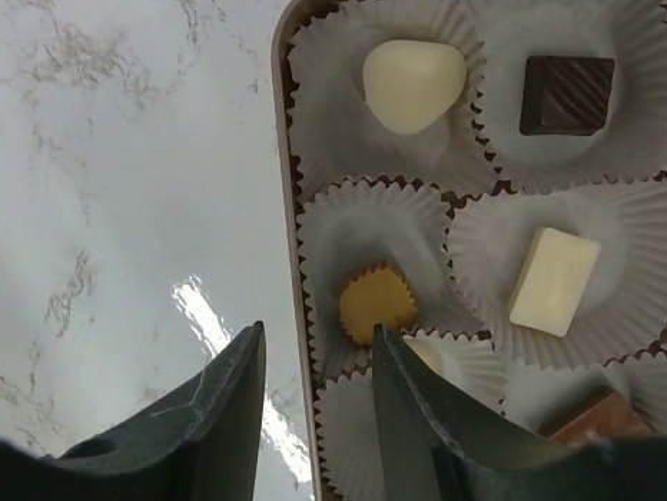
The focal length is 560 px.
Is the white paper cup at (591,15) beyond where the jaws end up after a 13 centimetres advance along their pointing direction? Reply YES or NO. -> NO
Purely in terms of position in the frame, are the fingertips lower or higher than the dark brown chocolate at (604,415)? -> The fingertips are higher in the frame.
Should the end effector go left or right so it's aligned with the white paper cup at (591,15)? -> For alignment with the white paper cup at (591,15), the direction of travel is right.
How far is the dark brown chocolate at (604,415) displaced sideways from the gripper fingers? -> The lateral move that lines the hand up with the dark brown chocolate at (604,415) is 10.6 centimetres to the right.
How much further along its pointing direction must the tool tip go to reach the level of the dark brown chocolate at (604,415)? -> To be level with the dark brown chocolate at (604,415), the gripper must still advance 0.9 centimetres.
